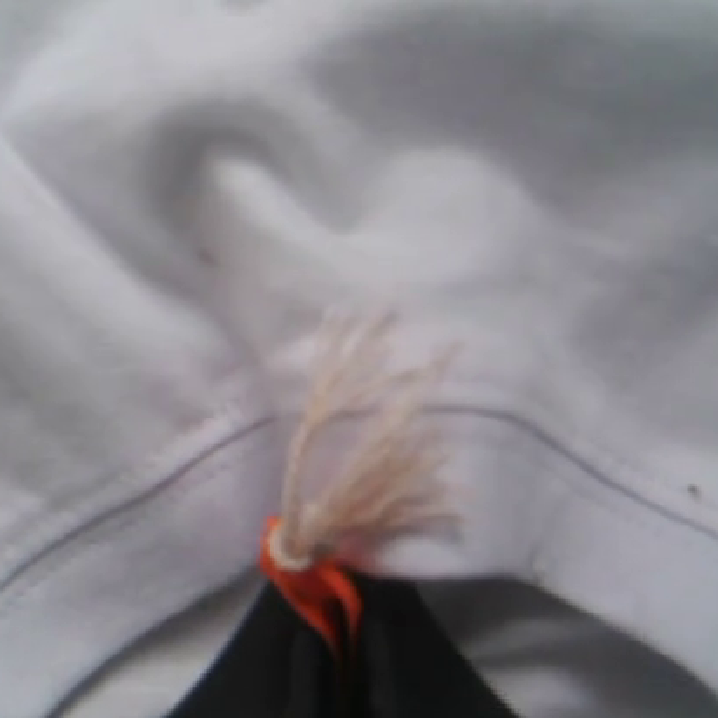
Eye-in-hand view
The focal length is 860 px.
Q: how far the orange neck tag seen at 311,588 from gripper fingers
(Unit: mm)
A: 21 millimetres
